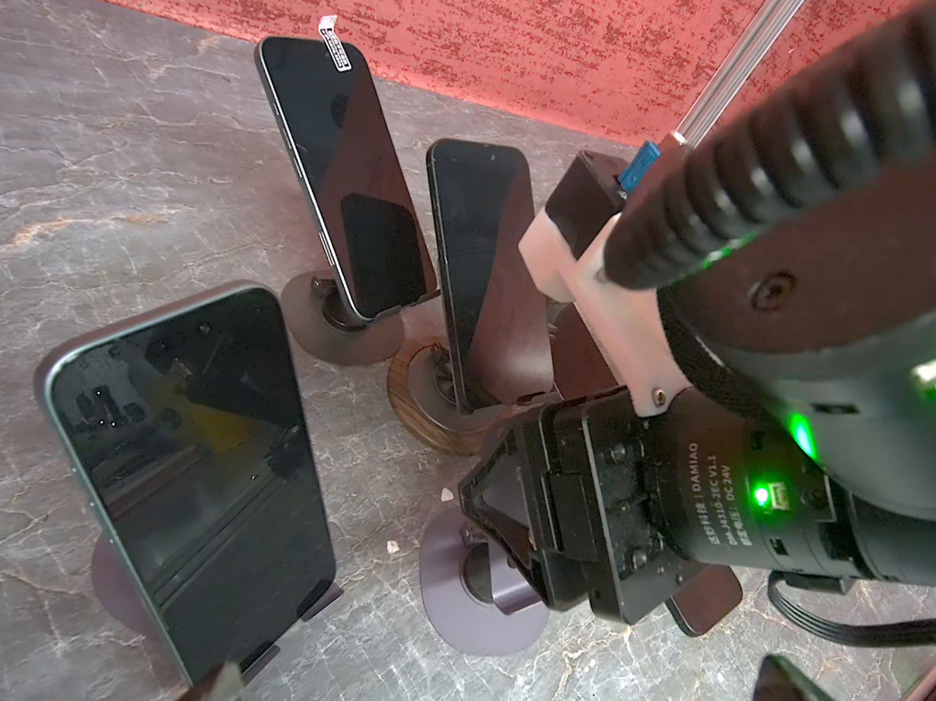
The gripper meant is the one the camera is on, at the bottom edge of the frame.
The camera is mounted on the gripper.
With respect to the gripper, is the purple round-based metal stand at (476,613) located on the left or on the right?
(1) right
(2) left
(2) left
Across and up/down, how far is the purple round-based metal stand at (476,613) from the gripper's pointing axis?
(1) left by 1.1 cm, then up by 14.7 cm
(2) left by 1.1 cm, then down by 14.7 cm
(2) left by 1.1 cm, then down by 14.7 cm
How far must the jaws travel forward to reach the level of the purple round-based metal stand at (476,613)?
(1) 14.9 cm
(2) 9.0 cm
(1) 14.9 cm
